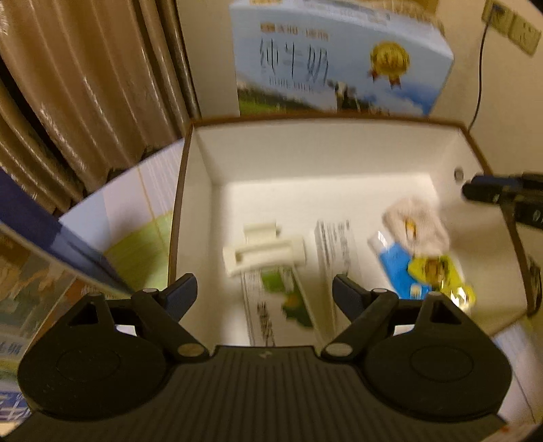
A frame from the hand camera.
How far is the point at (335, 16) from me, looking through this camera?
Judging by eye, the point at (335, 16) is 0.206 m from the camera.
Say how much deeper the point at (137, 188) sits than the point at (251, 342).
Compared with the point at (251, 342), the point at (137, 188) is farther from the lens by 0.109 m.
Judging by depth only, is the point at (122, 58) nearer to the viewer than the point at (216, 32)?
no
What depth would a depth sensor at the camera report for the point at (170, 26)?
The scene depth at the point at (170, 26) is 0.816 m.
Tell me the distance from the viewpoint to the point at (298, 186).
The scene depth at the point at (298, 186) is 0.339 m.
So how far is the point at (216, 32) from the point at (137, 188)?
The real-world distance between the point at (216, 32) and the point at (137, 188) is approximately 0.626 m.
